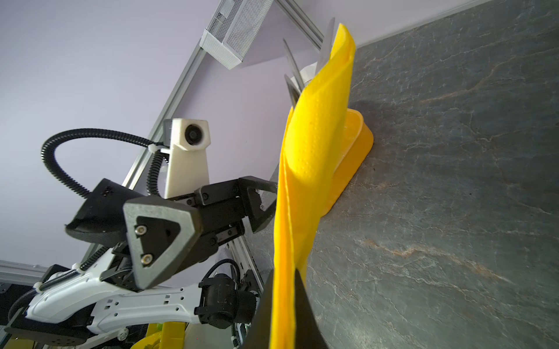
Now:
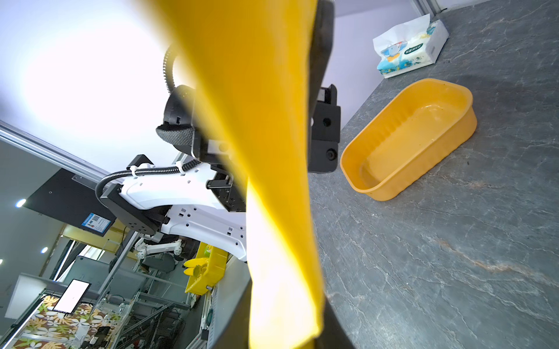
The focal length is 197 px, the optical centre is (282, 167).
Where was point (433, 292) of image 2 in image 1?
[371, 290]
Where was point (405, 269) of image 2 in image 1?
[347, 276]
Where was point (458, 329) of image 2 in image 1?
[393, 319]
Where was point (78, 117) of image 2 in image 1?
out of view
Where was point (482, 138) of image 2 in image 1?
[379, 148]
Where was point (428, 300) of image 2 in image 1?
[368, 299]
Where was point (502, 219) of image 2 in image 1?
[403, 210]
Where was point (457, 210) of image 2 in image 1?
[374, 211]
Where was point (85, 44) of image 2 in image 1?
out of view
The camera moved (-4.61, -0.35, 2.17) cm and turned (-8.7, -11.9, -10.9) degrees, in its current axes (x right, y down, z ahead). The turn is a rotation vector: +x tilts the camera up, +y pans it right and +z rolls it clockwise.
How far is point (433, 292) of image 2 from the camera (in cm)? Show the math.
In image 1: (371, 290)
Lens distortion: small, but non-square pixels can throw off triangulation
Estimated depth ≈ 28.1 cm
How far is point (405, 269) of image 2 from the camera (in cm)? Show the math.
In image 1: (347, 276)
Lens distortion: small, but non-square pixels can throw off triangulation
Estimated depth ≈ 32.3 cm
